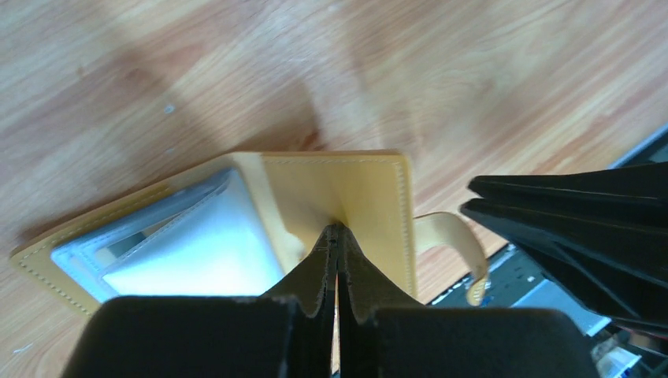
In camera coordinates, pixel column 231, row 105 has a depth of 5 inches.
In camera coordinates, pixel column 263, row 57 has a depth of 5 inches.
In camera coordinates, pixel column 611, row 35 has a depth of 9 inches.
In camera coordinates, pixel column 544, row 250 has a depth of 6 inches.
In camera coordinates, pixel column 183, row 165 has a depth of 5 inches.
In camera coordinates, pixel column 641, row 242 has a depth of 4 inches.
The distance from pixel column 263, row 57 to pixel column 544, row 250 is 6 inches.
